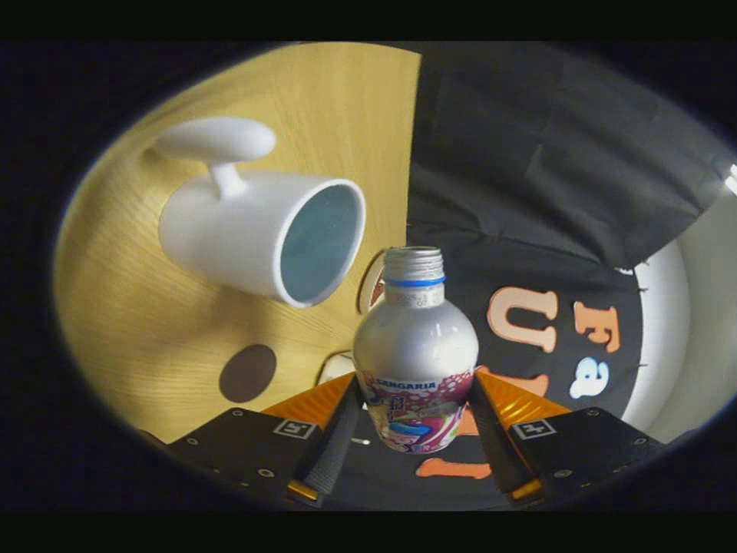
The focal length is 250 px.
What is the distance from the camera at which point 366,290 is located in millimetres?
565

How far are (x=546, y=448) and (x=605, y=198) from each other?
38.03 inches

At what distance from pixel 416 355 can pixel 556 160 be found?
2.663ft

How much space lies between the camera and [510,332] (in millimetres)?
813

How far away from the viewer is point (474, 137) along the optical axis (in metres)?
0.581

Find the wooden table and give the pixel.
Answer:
[134,322]

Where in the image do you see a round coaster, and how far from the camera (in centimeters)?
[370,284], 56.5 centimeters

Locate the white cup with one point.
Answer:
[258, 230]

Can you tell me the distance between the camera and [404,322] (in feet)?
0.346

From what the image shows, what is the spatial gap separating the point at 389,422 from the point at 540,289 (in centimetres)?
99.6

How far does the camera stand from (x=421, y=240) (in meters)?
1.015

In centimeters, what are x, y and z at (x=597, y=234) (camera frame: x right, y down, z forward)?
(89.1, -21.1, 67.4)

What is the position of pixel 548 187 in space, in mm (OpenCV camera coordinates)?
(575, -352, 624)

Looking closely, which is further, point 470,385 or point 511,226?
point 511,226

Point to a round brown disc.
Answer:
[249,373]

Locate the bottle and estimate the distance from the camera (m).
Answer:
(415, 350), 0.099 m

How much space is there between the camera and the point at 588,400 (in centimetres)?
59.4

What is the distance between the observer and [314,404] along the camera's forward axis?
0.341 feet

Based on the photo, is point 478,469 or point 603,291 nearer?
point 478,469

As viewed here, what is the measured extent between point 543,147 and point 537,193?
0.209 metres

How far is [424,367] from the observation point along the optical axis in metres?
0.098

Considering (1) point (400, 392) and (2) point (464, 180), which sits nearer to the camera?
(1) point (400, 392)
